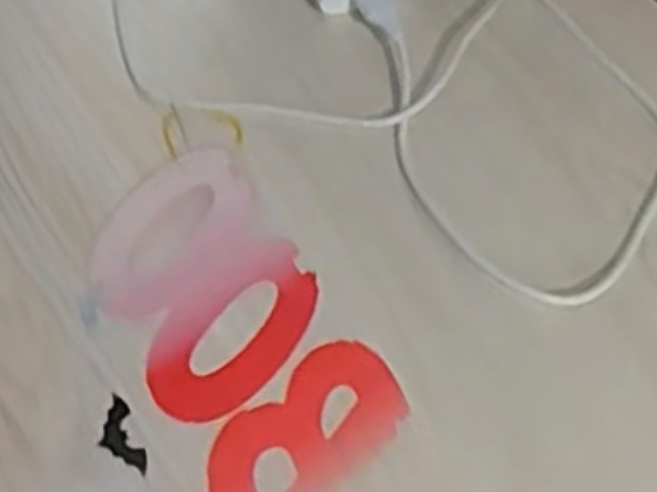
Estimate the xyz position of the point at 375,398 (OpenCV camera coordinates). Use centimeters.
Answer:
(1.5, 5.5, 38.7)

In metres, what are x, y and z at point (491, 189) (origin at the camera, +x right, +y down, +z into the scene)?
(0.062, -0.022, 0.439)

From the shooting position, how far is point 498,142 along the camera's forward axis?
45.1 centimetres

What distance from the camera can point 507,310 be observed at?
1.351 feet

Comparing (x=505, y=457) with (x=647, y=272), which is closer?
(x=505, y=457)

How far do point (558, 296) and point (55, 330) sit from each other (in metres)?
0.189

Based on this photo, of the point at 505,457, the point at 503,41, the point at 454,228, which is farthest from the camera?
the point at 503,41

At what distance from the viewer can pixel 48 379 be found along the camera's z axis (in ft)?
1.213

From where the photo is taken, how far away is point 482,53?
0.478m

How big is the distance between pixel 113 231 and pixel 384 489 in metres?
0.140

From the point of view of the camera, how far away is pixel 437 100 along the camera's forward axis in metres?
0.458

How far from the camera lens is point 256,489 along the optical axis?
0.360 meters

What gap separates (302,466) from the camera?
1.209 feet

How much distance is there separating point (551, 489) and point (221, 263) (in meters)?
0.141

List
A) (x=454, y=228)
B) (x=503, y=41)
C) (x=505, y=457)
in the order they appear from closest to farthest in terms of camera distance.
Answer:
1. (x=505, y=457)
2. (x=454, y=228)
3. (x=503, y=41)

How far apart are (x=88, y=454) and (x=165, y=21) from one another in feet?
0.684

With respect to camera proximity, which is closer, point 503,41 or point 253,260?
point 253,260

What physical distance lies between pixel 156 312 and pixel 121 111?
0.097 meters

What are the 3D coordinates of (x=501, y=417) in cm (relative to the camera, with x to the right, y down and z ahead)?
(5.9, 6.1, 39.0)

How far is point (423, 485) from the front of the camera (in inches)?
14.61

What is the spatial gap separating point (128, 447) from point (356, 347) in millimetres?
92

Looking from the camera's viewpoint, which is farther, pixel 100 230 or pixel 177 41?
pixel 177 41

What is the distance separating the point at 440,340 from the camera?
15.81 inches
